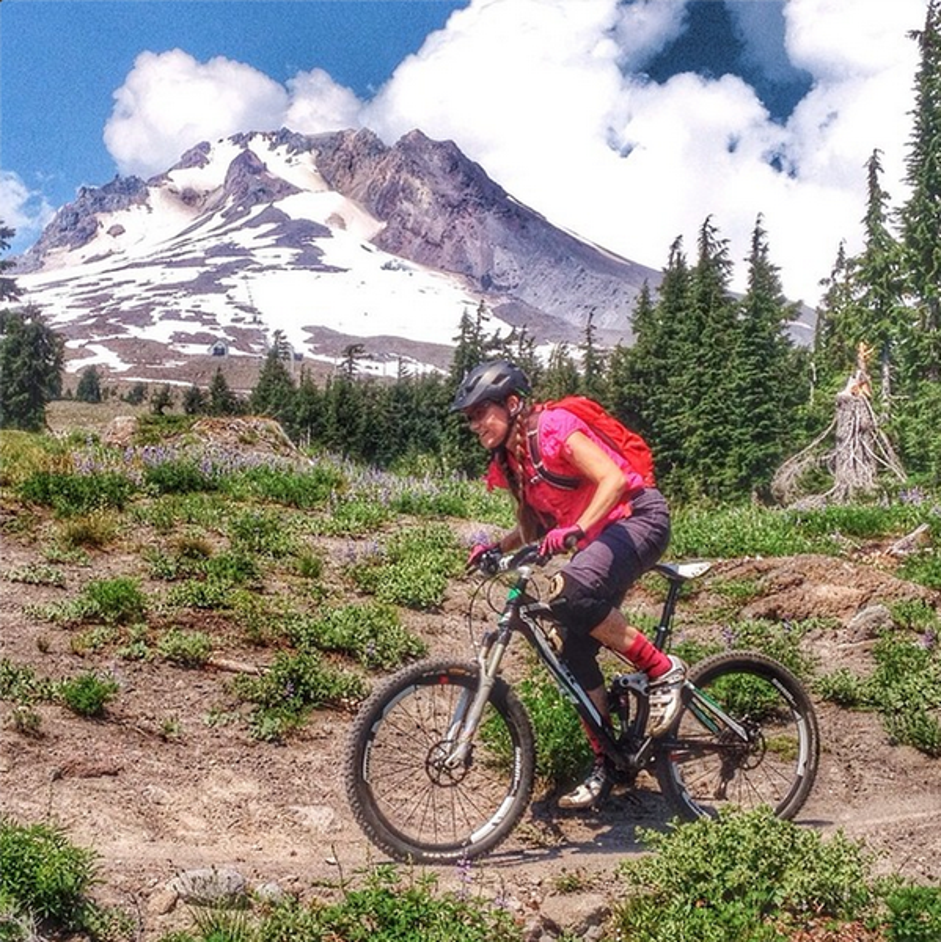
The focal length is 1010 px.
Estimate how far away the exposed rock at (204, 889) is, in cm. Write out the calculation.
Endpoints: (171, 885), (248, 885)
Physical span: about 35.5 cm
Span in pixels = 248 - 171 = 77 px
Distance = focal length * physical span / span in pixels = 1010 * 35.5 / 77 = 465.6 cm
